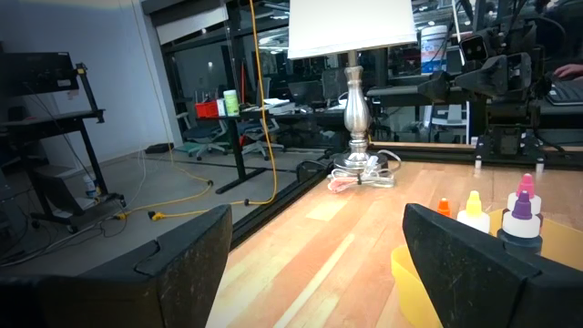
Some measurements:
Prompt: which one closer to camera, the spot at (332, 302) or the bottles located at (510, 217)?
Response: bottles located at (510, 217)

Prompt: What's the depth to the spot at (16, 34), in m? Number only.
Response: 2.9

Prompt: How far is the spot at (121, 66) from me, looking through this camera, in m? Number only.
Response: 3.5

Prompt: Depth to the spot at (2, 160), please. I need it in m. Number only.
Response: 2.4

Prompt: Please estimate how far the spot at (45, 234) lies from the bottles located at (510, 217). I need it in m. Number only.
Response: 2.8

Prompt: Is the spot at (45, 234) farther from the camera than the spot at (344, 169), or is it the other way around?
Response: spot at (45, 234)

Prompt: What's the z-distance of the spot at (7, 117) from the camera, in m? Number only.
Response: 2.3

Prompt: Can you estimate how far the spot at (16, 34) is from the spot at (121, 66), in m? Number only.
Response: 0.9

